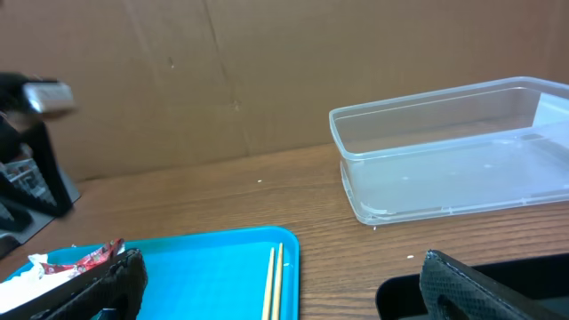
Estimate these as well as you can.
Measure how far the chopstick at pixel column 271, row 258 is from the gripper's fingertips.
(A) 411 mm (B) 176 mm (C) 269 mm
(C) 269 mm
